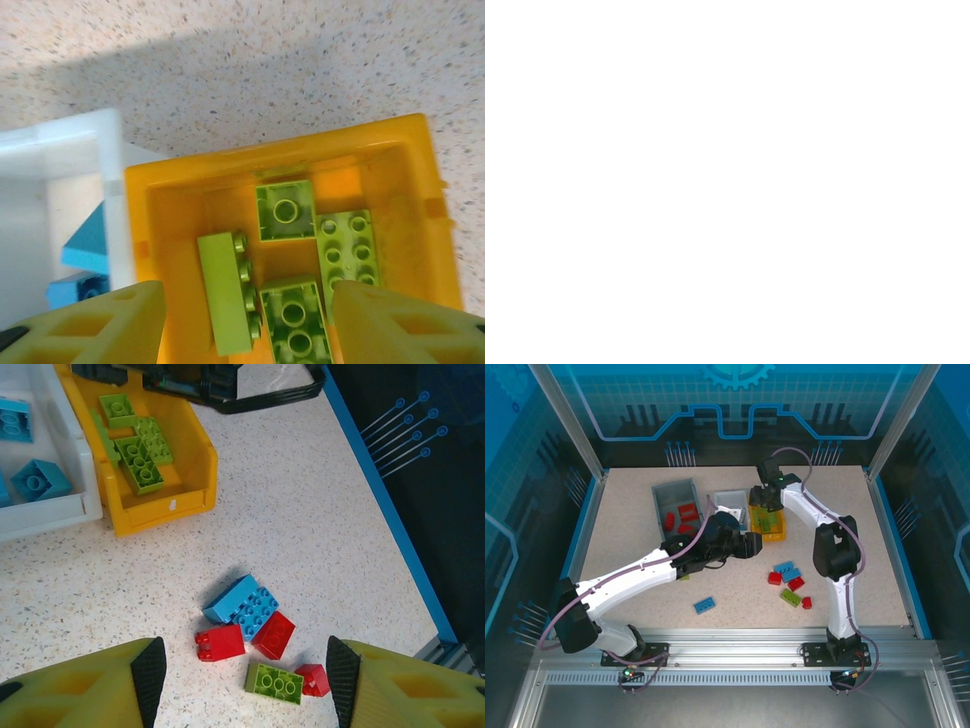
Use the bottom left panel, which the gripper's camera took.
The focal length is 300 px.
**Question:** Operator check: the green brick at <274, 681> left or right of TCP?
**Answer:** right

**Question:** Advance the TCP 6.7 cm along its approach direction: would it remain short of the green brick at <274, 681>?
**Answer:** yes

